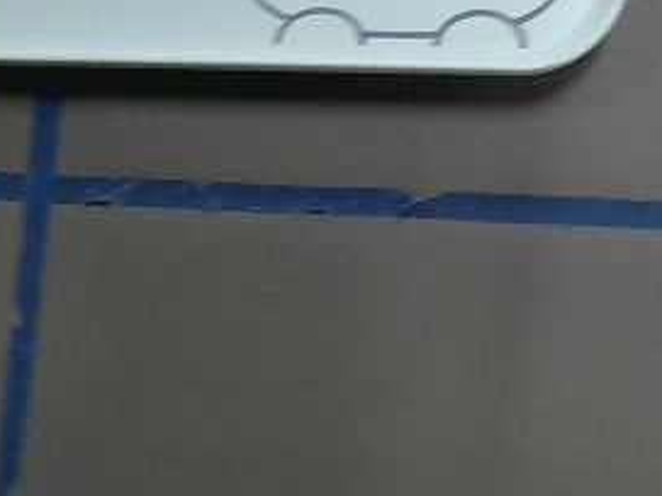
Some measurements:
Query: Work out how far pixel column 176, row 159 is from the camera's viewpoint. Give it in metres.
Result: It's 0.39 metres away.
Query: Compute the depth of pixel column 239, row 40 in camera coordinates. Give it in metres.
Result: Roughly 0.39 metres from the viewpoint.
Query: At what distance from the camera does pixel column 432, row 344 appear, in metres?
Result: Around 0.37 metres.
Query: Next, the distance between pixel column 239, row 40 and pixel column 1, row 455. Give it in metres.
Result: Around 0.16 metres, point to point.
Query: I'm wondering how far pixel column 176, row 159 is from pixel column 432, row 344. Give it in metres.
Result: It comes to 0.11 metres.
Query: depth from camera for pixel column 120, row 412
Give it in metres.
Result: Roughly 0.38 metres from the viewpoint.
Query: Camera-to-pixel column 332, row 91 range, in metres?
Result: Pixel column 332, row 91 sits about 0.38 metres away.
